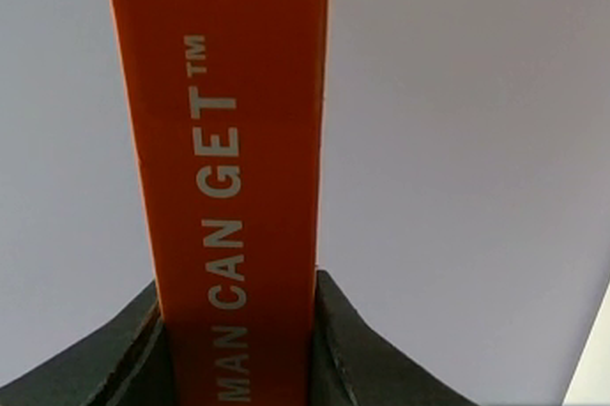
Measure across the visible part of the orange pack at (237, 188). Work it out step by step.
True size ~ 2.4 cm
Endpoints: (144, 188), (317, 188)
Size in pixels = 317 - 144 = 173 px
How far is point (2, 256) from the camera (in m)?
0.823
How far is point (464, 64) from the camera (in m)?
0.685
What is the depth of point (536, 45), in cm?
67.0
